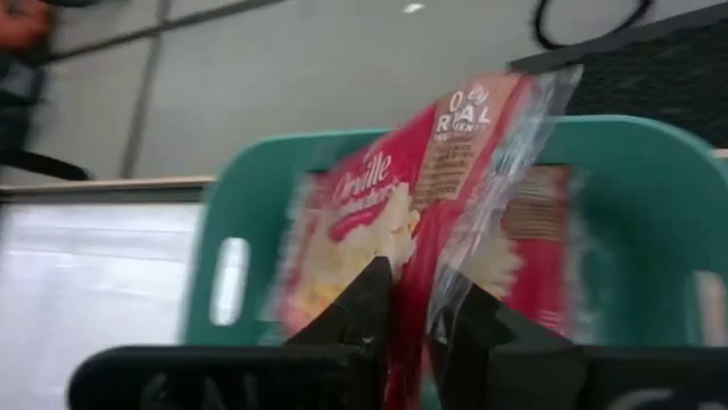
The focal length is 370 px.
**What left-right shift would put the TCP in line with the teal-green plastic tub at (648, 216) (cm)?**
13.6 to the right

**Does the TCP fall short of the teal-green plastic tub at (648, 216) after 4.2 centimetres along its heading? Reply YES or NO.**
YES

